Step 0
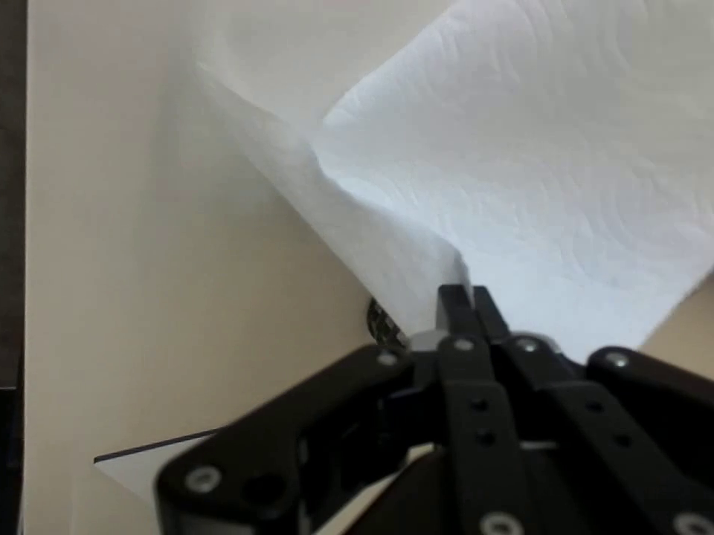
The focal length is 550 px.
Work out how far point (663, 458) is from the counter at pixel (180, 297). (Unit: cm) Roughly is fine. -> 31 centimetres.
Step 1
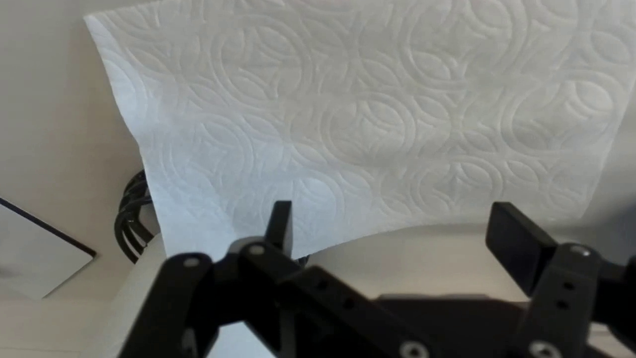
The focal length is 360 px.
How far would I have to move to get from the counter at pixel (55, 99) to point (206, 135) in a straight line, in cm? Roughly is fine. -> 11 centimetres.
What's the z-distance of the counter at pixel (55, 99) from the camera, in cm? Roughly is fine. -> 25 centimetres.
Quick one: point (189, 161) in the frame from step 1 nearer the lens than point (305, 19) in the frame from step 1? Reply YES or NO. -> NO.
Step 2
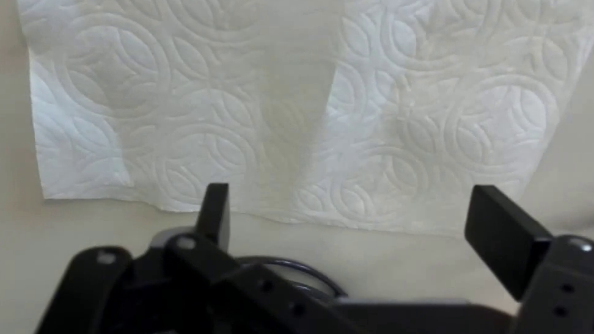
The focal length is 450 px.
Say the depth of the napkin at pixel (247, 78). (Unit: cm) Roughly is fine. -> 23 centimetres.
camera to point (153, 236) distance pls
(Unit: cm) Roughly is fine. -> 29 centimetres.
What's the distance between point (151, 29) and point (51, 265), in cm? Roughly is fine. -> 19 centimetres.
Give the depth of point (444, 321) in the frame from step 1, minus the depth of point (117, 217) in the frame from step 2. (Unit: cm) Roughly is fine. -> -19 centimetres.
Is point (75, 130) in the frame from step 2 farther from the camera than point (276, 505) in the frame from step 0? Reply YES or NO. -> YES.
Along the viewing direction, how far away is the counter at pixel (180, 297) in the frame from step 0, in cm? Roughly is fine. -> 35 centimetres.
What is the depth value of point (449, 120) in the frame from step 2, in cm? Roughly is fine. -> 25 centimetres.
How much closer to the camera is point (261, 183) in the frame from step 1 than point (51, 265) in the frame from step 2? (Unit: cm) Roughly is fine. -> 5 centimetres.
